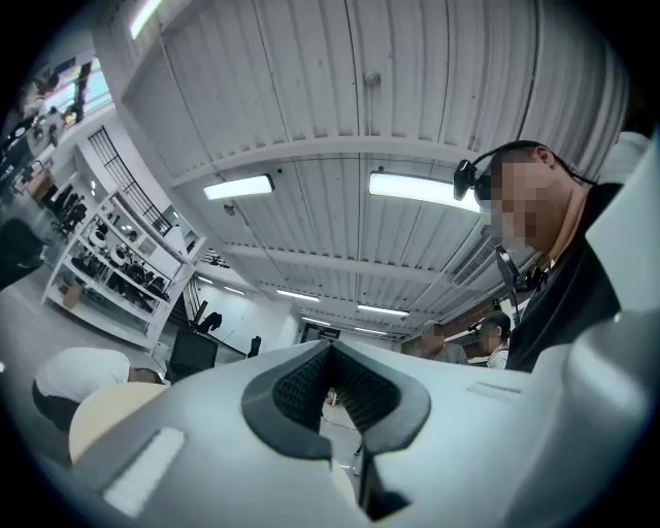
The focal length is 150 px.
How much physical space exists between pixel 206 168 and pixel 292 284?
359.0 centimetres

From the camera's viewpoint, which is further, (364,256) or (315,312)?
(315,312)

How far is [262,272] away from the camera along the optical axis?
4.429 metres

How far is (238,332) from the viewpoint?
201.68 inches

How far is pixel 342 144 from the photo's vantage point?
3.721 feet

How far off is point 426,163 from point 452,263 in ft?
5.795

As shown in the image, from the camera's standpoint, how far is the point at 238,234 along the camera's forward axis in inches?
120.50

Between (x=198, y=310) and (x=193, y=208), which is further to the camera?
(x=198, y=310)

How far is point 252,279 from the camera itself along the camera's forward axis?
483.9cm

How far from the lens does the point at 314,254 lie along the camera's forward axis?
9.711ft

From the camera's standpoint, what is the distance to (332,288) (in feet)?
13.317

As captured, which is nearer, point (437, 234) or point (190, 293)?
point (437, 234)

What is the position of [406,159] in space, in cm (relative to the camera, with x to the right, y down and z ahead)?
(74.0, -98.8, 122.6)

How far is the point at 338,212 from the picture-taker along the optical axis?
6.576 feet

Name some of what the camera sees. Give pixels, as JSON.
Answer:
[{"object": "ribbed white ceiling", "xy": [341, 94]}]

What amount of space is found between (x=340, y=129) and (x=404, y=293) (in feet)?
10.833

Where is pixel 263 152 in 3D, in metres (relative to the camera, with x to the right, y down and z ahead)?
(-0.670, -1.143, 1.330)

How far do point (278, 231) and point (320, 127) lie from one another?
5.995ft
